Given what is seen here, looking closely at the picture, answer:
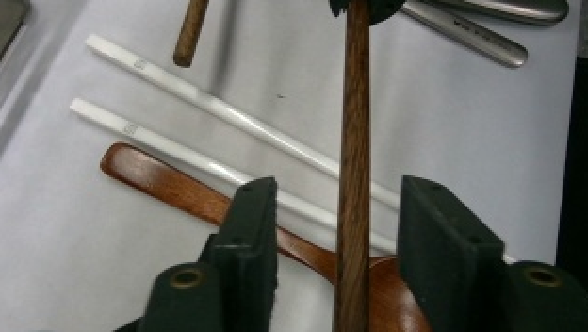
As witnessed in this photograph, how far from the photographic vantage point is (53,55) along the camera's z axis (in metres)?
0.202

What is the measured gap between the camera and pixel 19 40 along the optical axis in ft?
0.673

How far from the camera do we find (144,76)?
0.194 meters

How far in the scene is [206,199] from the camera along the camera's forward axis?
16.6cm

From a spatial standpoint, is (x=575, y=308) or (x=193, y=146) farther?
(x=193, y=146)

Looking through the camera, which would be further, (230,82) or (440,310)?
(230,82)

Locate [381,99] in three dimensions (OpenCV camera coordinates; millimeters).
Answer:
(40, -30, 187)

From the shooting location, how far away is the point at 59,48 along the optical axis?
203mm

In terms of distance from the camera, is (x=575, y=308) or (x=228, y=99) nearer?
(x=575, y=308)

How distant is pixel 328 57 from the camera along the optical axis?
195 millimetres

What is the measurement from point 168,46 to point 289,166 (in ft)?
0.283

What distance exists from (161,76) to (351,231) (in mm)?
138

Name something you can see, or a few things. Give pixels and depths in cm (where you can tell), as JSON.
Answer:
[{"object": "spoon", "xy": [217, 208]}, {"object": "wooden chopstick", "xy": [353, 189], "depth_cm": 9.5}]

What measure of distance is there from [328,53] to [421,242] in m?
0.129

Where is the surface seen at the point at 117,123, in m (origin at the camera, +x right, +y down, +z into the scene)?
(-0.079, -0.019, 0.186)

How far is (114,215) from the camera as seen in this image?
0.566 feet

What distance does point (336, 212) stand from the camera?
0.169 metres
